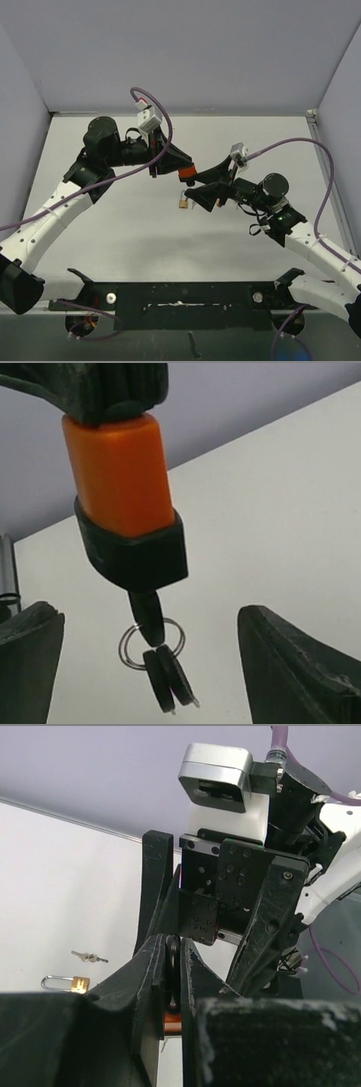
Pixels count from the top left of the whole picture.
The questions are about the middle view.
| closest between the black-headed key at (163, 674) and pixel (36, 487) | the black-headed key at (163, 674) |
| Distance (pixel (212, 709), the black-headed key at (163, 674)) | 31.6 centimetres |
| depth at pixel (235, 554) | 59.4 centimetres |
